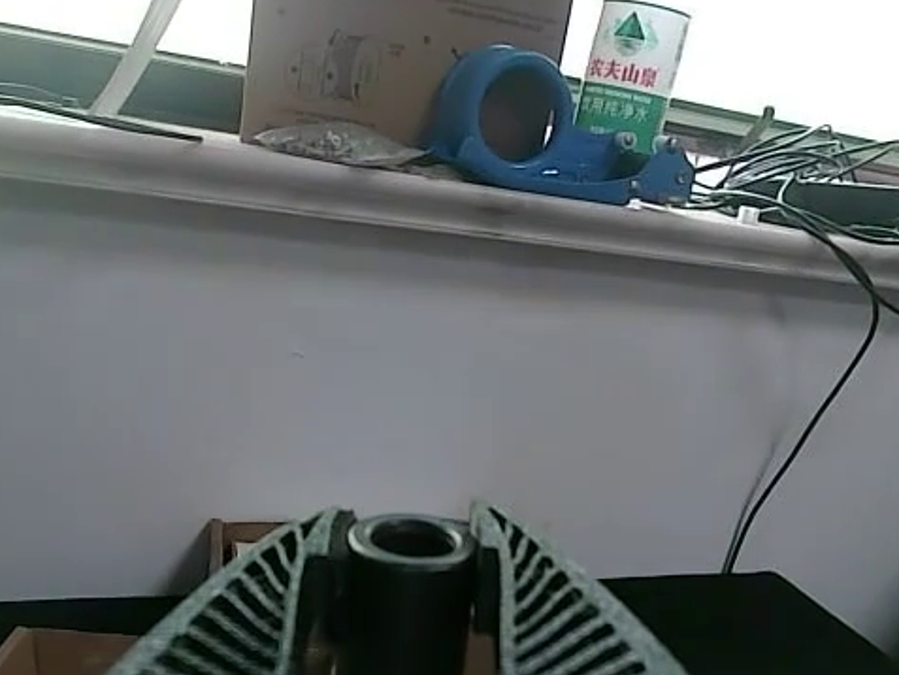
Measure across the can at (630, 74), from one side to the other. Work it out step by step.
Actual span ≈ 5.6 cm
Opposite edges: (588, 64), (674, 85)
Apparent span = √((674 - 588)² + (85 - 64)²) = 89 px
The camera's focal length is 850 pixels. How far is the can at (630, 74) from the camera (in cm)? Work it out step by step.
Depth = focal length × actual span / apparent span = 850 × 5.6 / 89 = 53.5 cm
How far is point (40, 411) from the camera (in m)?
0.47
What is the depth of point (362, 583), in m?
0.12
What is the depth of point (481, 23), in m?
0.48
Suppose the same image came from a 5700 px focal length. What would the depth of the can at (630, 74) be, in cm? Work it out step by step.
Depth = focal length × actual span / apparent span = 5700 × 5.6 / 89 = 358.7 cm
